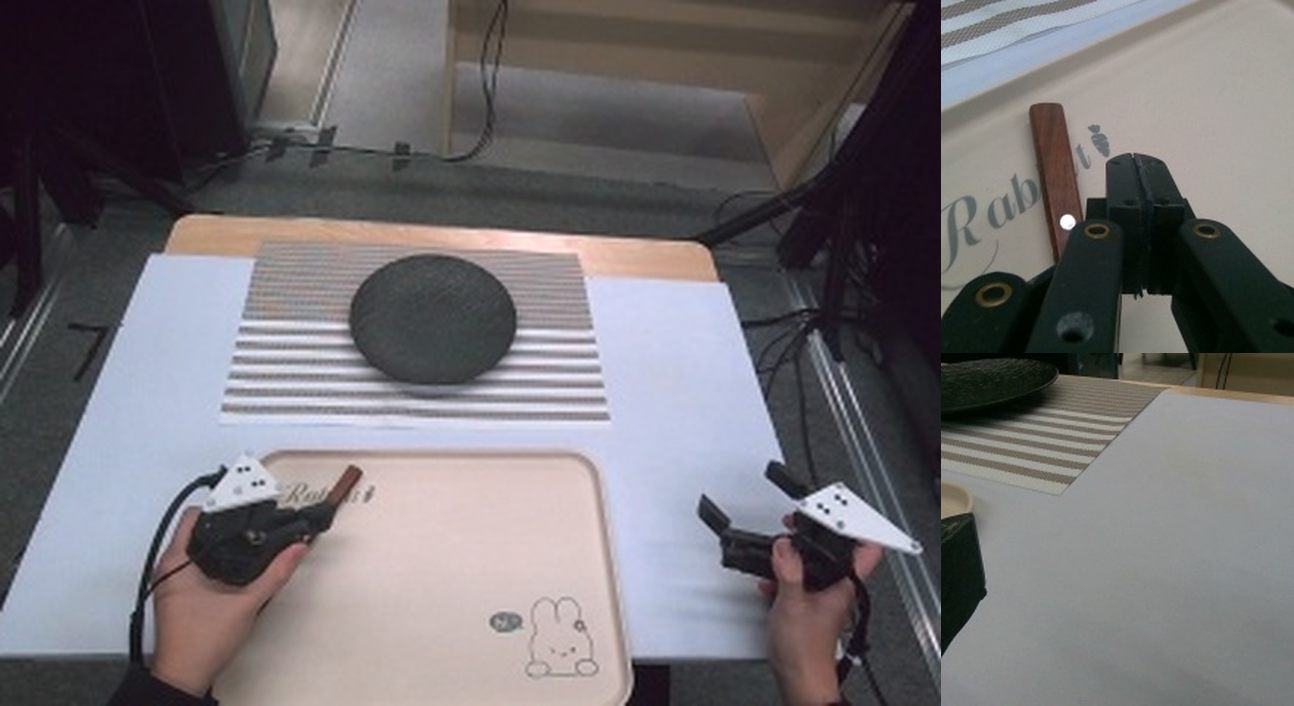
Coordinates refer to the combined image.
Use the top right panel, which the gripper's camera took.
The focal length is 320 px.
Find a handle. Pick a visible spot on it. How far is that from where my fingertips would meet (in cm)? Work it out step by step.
Where the fingertips would meet: pixel (1129, 194), depth: about 11.2 cm
Handle: pixel (1053, 161), depth: about 13.7 cm
Forward = object depth - fingertip depth = 13.7 - 11.2 = 2.5 cm
Right of the fingertips: about -3.0 cm
Down from the fingertips: about -1.3 cm
Total distance = sqrt(forward^2 + right^2 + down^2) = sqrt(2.5^2 + (-3.0)^2 + (-1.3)^2) = 4.1 cm
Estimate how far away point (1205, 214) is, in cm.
15.3
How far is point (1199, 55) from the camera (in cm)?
21.6
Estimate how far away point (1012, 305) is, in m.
0.056
